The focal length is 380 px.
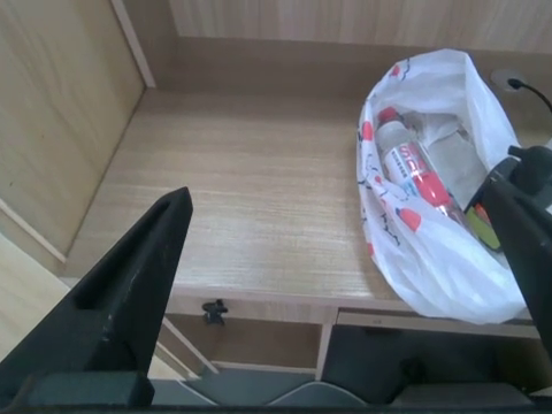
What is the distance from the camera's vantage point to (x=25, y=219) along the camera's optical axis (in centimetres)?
38.8

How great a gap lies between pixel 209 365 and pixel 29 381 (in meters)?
0.960

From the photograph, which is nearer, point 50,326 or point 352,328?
point 50,326

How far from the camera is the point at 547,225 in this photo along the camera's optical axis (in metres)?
0.099

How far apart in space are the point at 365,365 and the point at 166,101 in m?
0.846

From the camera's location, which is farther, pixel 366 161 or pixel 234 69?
pixel 234 69

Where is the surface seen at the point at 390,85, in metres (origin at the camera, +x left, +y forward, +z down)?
(-0.151, 0.494, -0.160)

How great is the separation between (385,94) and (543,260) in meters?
0.443

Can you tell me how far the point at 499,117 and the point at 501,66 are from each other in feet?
0.891

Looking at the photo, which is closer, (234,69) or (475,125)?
(475,125)

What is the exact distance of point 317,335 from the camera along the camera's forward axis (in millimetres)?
956

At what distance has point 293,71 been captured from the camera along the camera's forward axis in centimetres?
63.2

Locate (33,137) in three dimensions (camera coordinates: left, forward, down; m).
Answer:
(0.240, 0.393, -0.069)

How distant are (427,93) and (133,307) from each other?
51.3 cm

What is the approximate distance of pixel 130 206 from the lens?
484mm

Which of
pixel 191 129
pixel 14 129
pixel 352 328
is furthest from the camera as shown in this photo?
pixel 352 328

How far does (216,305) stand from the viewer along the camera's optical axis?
45.5 centimetres

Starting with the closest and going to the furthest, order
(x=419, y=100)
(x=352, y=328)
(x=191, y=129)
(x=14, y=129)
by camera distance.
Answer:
(x=14, y=129) < (x=419, y=100) < (x=191, y=129) < (x=352, y=328)

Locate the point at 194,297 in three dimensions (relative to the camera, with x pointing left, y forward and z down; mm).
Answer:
(99, 472, 111)

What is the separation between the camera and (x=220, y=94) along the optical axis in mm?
602

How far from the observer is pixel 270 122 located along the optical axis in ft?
1.854

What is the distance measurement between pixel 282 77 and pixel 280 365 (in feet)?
2.207

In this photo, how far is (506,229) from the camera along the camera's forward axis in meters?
0.112
